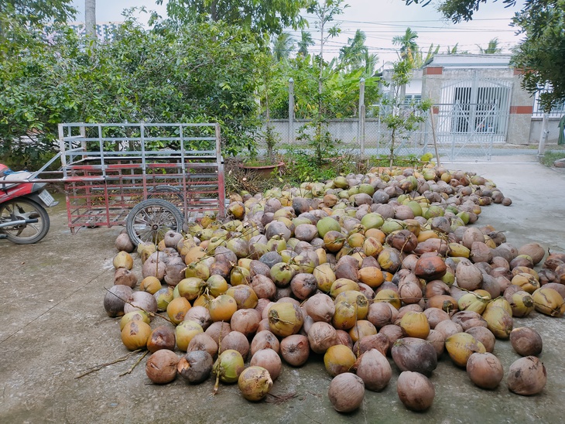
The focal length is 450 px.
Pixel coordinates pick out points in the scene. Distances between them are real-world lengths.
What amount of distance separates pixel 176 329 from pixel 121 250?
87.3 inches

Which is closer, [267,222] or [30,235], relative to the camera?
[267,222]

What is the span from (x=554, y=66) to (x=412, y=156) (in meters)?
5.73

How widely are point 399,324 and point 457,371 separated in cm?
41

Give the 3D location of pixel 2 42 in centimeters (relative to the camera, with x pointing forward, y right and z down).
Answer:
(819, -508, -307)

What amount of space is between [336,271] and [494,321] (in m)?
1.09

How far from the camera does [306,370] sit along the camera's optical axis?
8.79 ft

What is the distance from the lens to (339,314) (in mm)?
2775

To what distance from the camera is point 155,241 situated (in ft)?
16.0

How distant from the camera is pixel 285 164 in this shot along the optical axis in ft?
30.7

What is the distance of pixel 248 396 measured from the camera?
234cm

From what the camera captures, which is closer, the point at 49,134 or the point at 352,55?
the point at 49,134

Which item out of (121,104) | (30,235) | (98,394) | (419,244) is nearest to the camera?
(98,394)

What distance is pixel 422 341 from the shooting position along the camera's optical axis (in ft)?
8.39

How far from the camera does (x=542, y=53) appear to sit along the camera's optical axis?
14.8 feet

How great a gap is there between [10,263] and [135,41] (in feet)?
15.0

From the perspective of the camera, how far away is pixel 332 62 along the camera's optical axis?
69.6ft

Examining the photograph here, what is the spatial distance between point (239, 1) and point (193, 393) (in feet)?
49.3

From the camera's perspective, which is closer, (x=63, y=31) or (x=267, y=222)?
(x=267, y=222)

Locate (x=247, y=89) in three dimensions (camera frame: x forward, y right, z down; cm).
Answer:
(785, -61, -214)

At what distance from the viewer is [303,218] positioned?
14.2ft

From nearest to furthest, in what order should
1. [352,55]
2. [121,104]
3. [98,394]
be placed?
[98,394], [121,104], [352,55]

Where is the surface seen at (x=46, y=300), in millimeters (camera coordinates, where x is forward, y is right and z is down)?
(3732, -1952, 734)
